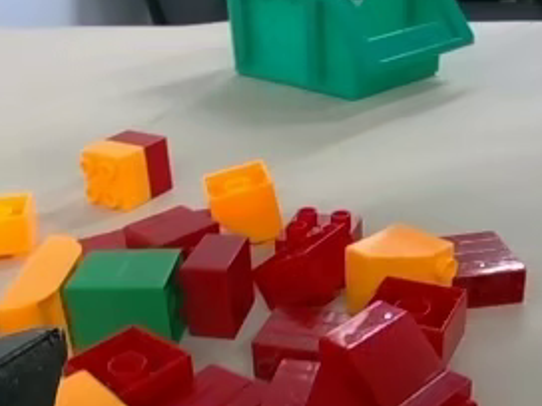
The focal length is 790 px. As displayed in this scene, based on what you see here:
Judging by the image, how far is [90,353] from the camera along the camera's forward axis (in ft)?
0.775

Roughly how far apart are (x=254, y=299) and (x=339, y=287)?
0.034m

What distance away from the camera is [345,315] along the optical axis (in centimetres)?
27.9

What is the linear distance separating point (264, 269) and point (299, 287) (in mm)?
16

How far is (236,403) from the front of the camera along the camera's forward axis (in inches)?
8.59

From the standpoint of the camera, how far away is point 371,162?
461 millimetres

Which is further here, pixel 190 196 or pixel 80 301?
pixel 190 196

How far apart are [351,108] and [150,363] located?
0.373 meters

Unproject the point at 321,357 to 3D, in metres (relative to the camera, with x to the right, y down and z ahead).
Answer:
(0.014, 0.044, 0.219)

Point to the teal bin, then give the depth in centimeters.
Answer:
(337, 26), 55.8 centimeters

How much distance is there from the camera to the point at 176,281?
0.285 metres

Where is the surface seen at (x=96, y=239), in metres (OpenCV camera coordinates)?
(-0.074, 0.016, 0.336)

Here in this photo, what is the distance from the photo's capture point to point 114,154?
410mm

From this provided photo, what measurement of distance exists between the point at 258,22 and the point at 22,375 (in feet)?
1.794

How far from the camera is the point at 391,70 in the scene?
59.5 cm

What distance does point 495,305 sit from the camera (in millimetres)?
301

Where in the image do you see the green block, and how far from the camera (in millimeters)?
(122, 293), 272 millimeters
